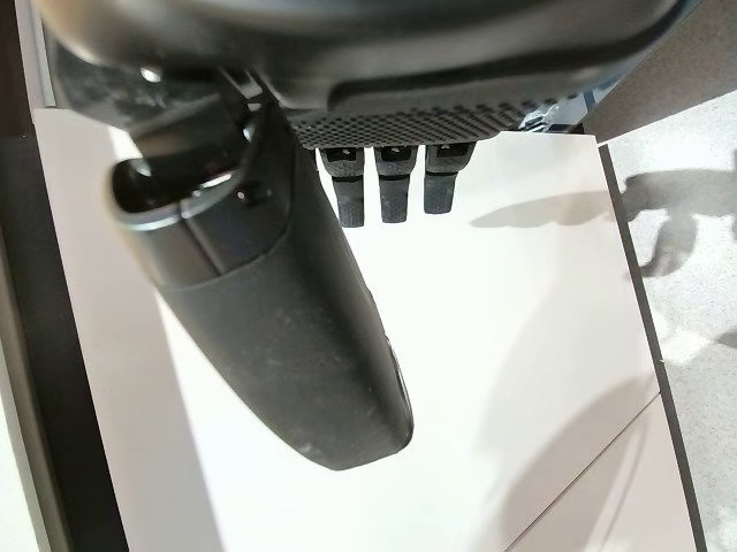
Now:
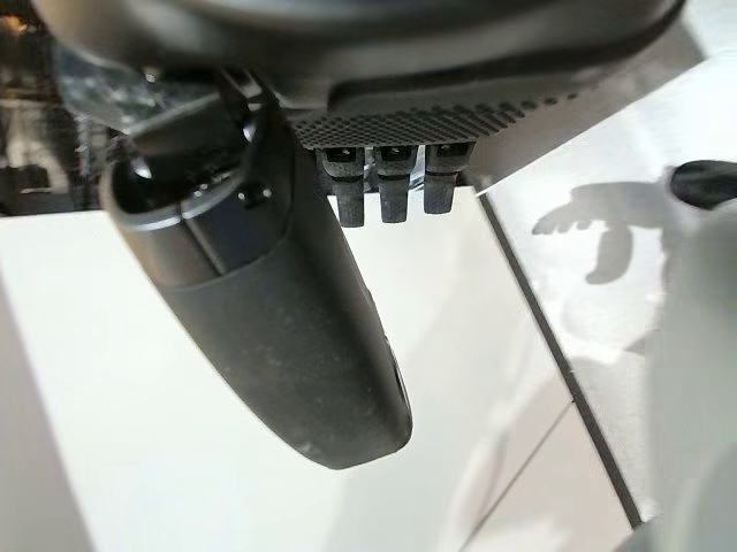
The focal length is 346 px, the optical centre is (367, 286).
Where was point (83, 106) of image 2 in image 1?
on the gripper
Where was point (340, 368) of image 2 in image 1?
on the gripper
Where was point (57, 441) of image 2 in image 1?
[177, 357]
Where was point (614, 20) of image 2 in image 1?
on the gripper
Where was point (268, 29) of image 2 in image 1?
on the gripper
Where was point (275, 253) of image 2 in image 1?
on the gripper
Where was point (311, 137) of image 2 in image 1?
on the gripper
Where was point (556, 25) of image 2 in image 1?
on the gripper
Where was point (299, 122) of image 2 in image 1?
on the gripper
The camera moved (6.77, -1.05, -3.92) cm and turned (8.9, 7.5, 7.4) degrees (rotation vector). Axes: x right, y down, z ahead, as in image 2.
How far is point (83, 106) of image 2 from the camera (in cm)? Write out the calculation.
Match in image 1: it moves with the camera, so can't triangulate
Depth by eye ≈ 4.8 cm
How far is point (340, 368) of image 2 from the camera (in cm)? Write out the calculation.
Match in image 1: it moves with the camera, so can't triangulate
Depth by eye ≈ 7.0 cm
